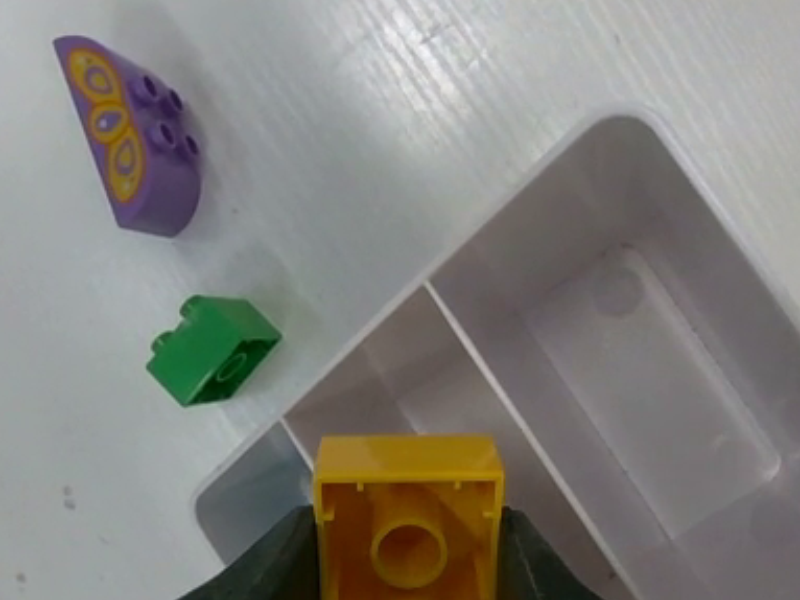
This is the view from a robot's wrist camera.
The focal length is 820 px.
**Question:** Which side of the green lego seen at (201, 360) is the yellow lego seen at (406, 502) on in the image, left or right?
(A) left (B) right
**Answer:** B

**Question:** can you tell me if the green lego seen at (201, 360) is down or up from the yellow lego seen at (406, 502) in the picture?
(A) up (B) down
**Answer:** A

**Question:** Against the yellow lego seen at (406, 502) as a reference, what is the depth of the green lego seen at (201, 360) relative to the camera? Pick farther or closer.
(A) closer (B) farther
**Answer:** B

